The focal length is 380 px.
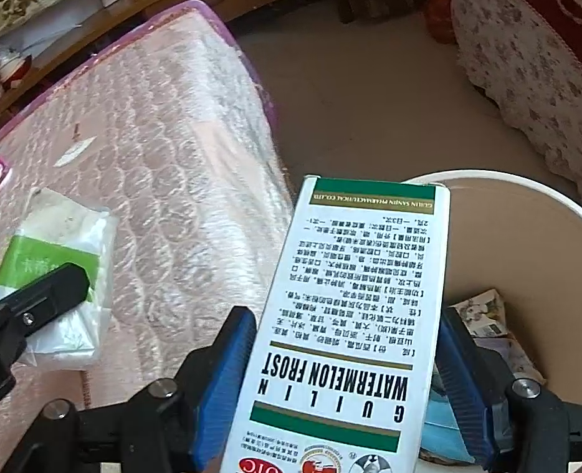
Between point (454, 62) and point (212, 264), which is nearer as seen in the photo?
point (212, 264)

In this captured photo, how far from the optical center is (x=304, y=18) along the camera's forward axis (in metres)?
1.43

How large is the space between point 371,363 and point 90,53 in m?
1.66

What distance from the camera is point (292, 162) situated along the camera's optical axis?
948 mm

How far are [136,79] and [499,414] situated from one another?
54.4 centimetres

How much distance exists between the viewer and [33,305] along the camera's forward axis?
0.423 ft

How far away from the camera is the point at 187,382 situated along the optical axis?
0.09 m

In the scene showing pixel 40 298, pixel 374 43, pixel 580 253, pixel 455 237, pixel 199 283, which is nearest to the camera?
pixel 40 298

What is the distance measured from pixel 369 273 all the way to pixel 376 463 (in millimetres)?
53

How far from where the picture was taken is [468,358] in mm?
85

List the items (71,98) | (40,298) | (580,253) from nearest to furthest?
(40,298), (580,253), (71,98)

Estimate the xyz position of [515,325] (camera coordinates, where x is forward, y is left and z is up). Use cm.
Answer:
(39.1, -26.2, -11.1)

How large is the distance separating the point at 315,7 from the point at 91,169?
1.49m

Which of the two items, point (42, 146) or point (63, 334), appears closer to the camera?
point (63, 334)

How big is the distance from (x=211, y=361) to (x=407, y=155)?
0.82 meters

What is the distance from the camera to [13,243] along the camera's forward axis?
5.34 inches

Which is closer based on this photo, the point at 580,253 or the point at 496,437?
the point at 496,437

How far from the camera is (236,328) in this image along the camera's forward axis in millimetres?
107

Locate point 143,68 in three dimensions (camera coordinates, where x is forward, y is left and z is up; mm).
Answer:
(487, 220, 235)

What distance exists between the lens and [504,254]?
343 millimetres

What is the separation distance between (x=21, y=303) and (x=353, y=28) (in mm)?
1414

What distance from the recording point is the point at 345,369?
9.5 cm

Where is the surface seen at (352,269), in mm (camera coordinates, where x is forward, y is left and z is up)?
(110, -18, -10)
